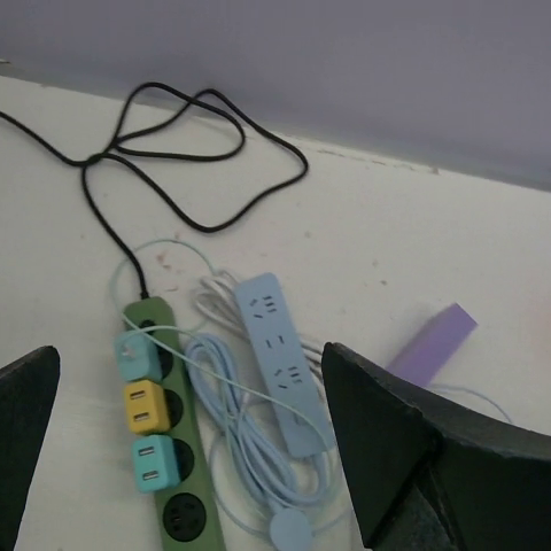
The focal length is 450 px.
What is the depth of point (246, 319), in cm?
43.0
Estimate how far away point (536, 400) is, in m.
0.500
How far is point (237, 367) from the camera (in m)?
0.465
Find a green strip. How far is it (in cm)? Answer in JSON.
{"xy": [152, 313], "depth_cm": 44.6}
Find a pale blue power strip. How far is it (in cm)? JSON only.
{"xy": [278, 357], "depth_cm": 42.1}
